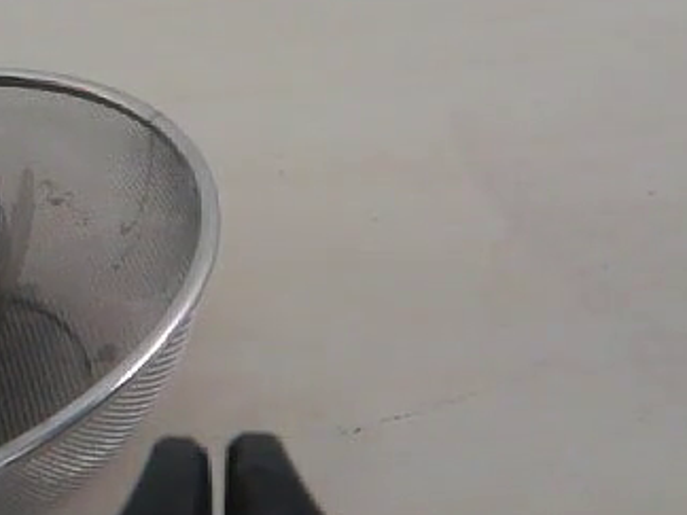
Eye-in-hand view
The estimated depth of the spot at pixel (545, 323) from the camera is 39.3 cm.
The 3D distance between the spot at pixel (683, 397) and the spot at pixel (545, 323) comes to 5.3 cm.
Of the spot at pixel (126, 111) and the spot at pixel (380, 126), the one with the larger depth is the spot at pixel (380, 126).
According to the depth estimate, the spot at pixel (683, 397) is 36.2 cm from the camera.
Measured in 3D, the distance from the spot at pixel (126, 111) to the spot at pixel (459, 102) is 19.9 cm.
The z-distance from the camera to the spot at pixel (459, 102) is 52.0 cm.
